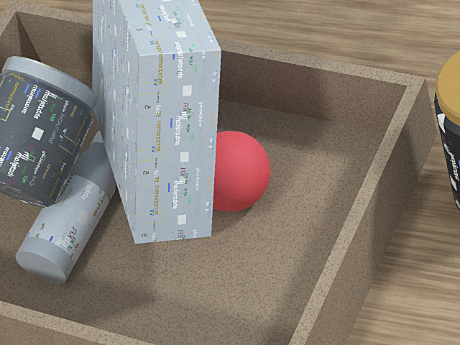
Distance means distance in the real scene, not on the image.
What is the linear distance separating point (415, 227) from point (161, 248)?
0.212 meters

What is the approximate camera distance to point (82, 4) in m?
1.524

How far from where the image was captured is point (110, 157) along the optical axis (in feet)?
4.322

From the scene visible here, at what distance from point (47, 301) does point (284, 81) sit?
0.271 metres

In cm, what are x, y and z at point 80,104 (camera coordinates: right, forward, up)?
(-12.1, 128.9, 5.5)

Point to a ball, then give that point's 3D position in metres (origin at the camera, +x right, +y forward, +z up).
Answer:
[238,171], at (0.007, 1.281, 0.001)

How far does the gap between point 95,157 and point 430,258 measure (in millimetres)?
298

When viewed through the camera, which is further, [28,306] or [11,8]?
[11,8]

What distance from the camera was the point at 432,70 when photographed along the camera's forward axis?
4.510ft

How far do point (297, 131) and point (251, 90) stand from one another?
0.177ft

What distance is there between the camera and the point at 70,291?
1.320 metres

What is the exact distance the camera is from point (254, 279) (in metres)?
1.284

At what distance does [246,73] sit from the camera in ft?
4.450

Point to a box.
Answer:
(158, 112)

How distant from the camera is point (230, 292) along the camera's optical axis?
4.205 feet

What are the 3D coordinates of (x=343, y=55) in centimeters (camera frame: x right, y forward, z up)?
(10.0, 140.8, 10.4)

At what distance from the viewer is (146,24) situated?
1.175 meters

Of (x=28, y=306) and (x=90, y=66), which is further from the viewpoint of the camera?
(x=90, y=66)

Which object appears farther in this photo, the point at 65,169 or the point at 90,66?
the point at 90,66
